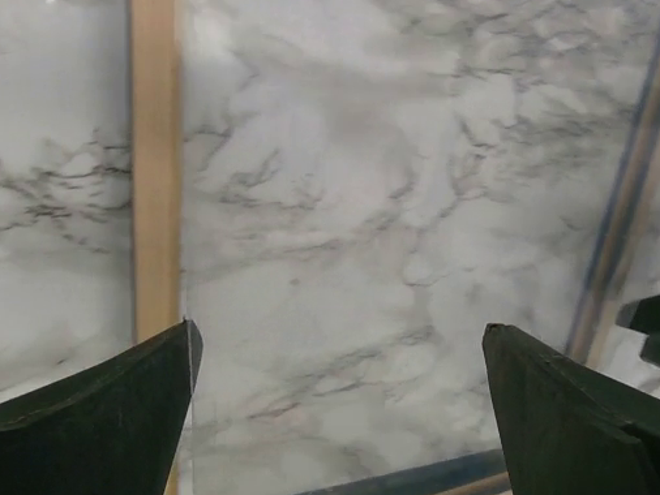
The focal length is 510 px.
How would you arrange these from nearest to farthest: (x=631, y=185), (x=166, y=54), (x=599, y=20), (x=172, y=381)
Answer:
(x=172, y=381)
(x=166, y=54)
(x=599, y=20)
(x=631, y=185)

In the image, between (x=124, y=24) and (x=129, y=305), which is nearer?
(x=124, y=24)

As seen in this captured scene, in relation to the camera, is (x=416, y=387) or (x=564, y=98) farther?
(x=416, y=387)

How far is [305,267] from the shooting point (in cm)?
27.3

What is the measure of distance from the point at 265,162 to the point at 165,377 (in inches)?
5.56

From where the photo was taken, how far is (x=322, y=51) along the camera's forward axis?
0.786ft

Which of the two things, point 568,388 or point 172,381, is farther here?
point 172,381

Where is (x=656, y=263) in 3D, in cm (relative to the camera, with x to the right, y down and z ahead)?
(27.4, 1.3, 40.7)

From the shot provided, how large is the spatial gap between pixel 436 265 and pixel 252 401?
135 millimetres

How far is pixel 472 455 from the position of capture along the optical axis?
0.39 m

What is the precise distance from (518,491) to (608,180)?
298mm

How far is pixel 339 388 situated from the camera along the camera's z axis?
1.019ft

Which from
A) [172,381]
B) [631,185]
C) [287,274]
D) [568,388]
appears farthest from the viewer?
[631,185]

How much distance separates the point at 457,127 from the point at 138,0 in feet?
0.55

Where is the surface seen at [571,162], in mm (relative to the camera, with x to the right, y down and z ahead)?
(159, -56, 328)

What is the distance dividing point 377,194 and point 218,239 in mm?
87

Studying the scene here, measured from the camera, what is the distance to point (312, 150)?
25.3cm

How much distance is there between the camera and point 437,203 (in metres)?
0.29

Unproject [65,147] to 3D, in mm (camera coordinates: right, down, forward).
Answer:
(-104, -39, 211)

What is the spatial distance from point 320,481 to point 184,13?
10.99 inches

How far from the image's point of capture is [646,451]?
0.207 ft

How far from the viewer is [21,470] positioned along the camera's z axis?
2.83 inches

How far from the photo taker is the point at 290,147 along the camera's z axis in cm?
24.9
